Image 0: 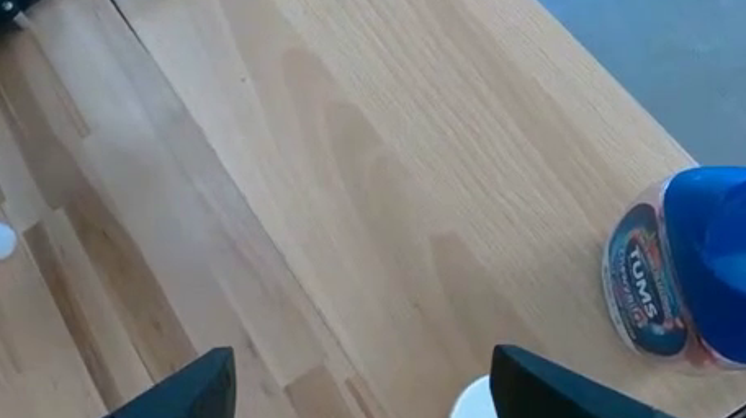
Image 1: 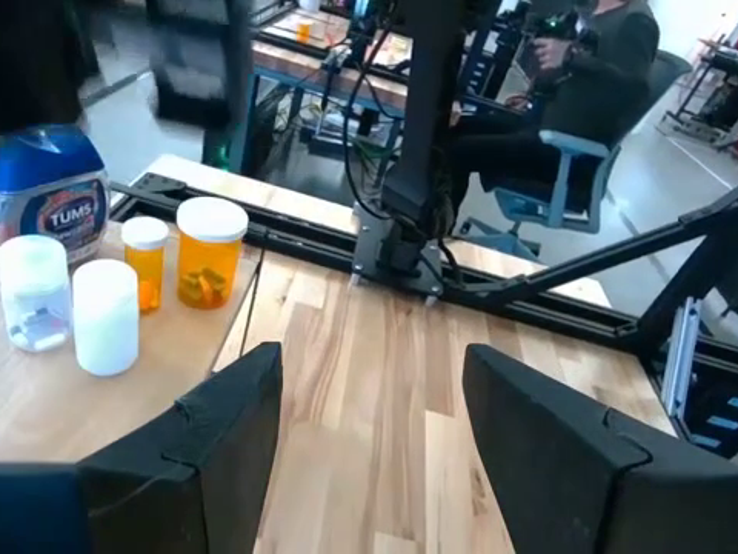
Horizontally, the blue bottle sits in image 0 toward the right.
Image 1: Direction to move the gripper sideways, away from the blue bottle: right.
